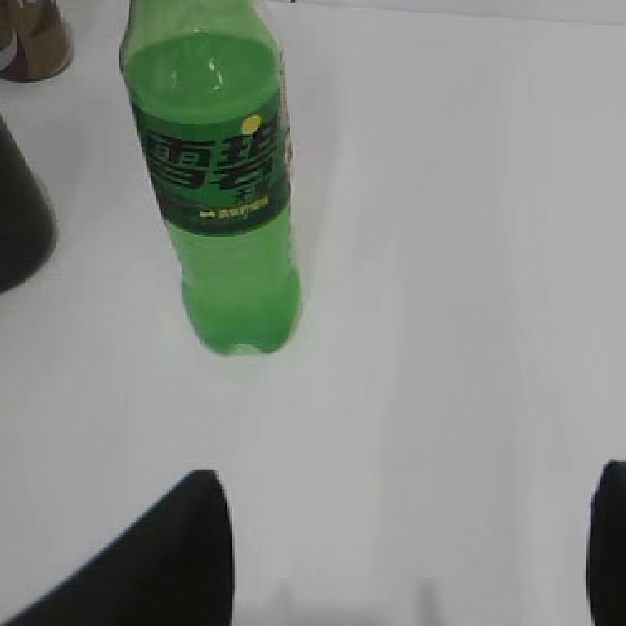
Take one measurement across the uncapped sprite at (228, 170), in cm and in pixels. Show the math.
True span ≈ 5.6 cm
Opposite edges: (151, 179), (291, 164)
Span in pixels = √((291 - 151)² + (179 - 164)²) = 141 px
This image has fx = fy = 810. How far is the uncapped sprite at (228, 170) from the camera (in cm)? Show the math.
Depth = focal length × true span / span in pixels = 810 × 5.6 / 141 = 32.2 cm
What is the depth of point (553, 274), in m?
0.462
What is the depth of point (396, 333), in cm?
43.2
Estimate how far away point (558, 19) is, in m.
0.626
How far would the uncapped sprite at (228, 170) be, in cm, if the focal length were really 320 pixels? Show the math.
Depth = focal length × true span / span in pixels = 320 × 5.6 / 141 = 12.7 cm
